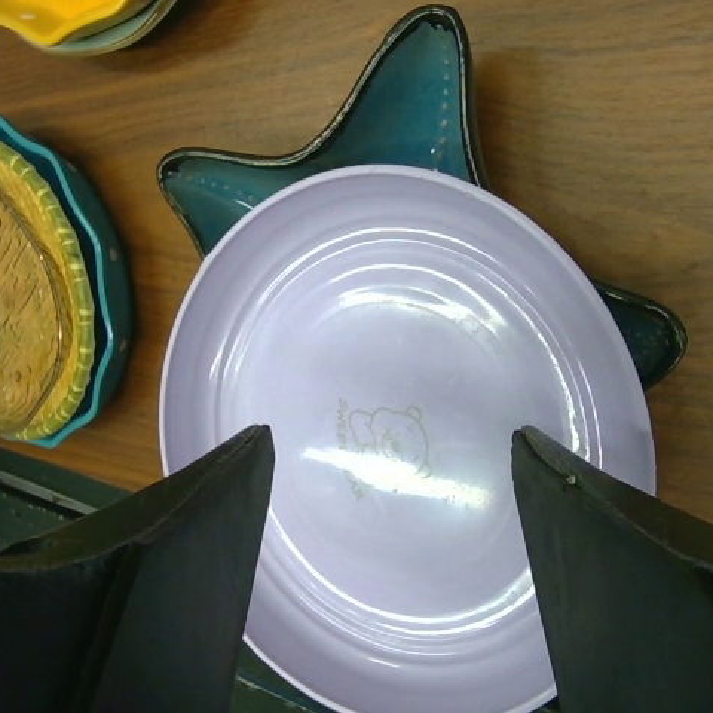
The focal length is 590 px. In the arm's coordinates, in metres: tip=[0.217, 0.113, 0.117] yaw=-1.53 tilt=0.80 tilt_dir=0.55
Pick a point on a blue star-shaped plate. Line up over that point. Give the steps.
Blue star-shaped plate: pixel (407, 115)
Where the gripper would land: (473, 384)
Offset right in the picture ≈ -0.027 m
Offset up in the picture ≈ 0.092 m
Picture right, in the arm's axes = (cos(yaw), sin(yaw)) = (cos(-1.53), sin(-1.53)) = (0.041, -0.999)
Picture up, in the arm's axes = (-sin(yaw), cos(yaw)) = (0.999, 0.041)
Move = offset right * picture right + offset up * picture up = -0.027 * (0.041, -0.999) + 0.092 * (0.999, 0.041) = (0.091, 0.031) m
Target = tip + move = (0.217, 0.113) + (0.091, 0.031) = (0.308, 0.144) m
Distance to move = sqrt(0.091^2 + 0.031^2) = 0.096 m
Lined up before the move (within 0.02 m)? 0.096 >= 0.02, so no
